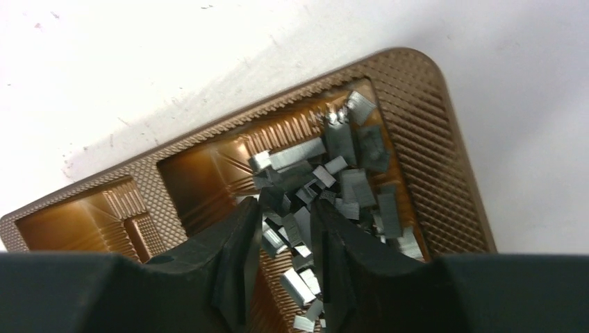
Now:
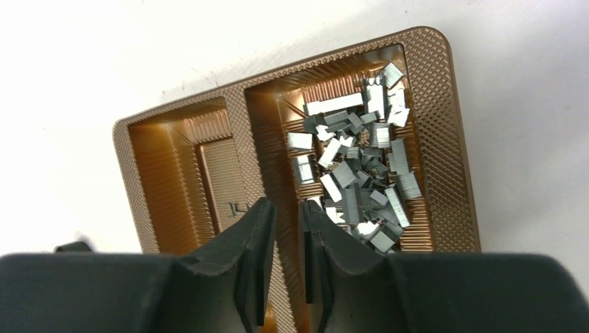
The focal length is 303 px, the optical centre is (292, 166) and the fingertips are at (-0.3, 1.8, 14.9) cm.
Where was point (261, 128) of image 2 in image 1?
[196, 198]
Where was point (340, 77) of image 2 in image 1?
[290, 118]
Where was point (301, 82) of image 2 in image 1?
[240, 133]
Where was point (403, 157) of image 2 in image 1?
[394, 215]
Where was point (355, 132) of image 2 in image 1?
[323, 186]
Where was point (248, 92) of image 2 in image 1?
[163, 164]
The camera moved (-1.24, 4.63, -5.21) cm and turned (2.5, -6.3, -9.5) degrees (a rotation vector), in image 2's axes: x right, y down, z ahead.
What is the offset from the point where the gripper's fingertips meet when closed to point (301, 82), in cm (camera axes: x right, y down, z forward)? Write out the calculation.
Match in image 1: (240, 133)
Lens distortion: small
With the camera's turn undone = (240, 133) rotated by (-2.5, 6.3, 9.5) degrees = (279, 141)
Shift in y = 141 − 82 = 59 px
Pixels from centre = 141 − 166 = -25 px
Depth = (focal length × move down − pixels from centre × move ahead) ÷ shift = (303 × 4.63 − (-25) × (-5.21)) ÷ 59 = (1402.89 − 130.25) ÷ 59 = 1272.64 ÷ 59 = 21.6 cm
Right of the camera = (x − centre x) × depth ÷ focal length = (301 − 292) × 21.6 ÷ 303 = 0.6 cm
Down from the camera = (y − centre y) × depth ÷ focal length = (82 − 166) × 21.6 ÷ 303 = -6.0 cm
Offset = (right, down, depth) − fingertips = (0.6, -6.0, 21.6) − (-0.3, 1.8, 14.9) = (0.9, -7.8, 6.7) cm
Between the fingers? no
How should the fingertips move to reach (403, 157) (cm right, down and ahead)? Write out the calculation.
Match in image 1: (394, 215)
Lens distortion: small
With the camera's turn undone = (394, 215) rotated by (-2.5, 6.3, 9.5) degrees = (422, 251)
Shift in y = 251 − 157 = 94 px
Pixels from centre = 251 − 166 = 85 px
Depth = (focal length × move down − pixels from centre × move ahead) ÷ shift = (303 × 4.63 − 85 × (-5.21)) ÷ 94 = (1402.89 − (-442.85)) ÷ 94 = 1845.74 ÷ 94 = 19.6 cm
Right of the camera = (x − centre x) × depth ÷ focal length = (403 − 292) × 19.6 ÷ 303 = 7.2 cm
Down from the camera = (y − centre y) × depth ÷ focal length = (157 − 166) × 19.6 ÷ 303 = -0.6 cm
Offset = (right, down, depth) − fingertips = (7.2, -0.6, 19.6) − (-0.3, 1.8, 14.9) = (7.5, -2.4, 4.7) cm
Between the fingers? no
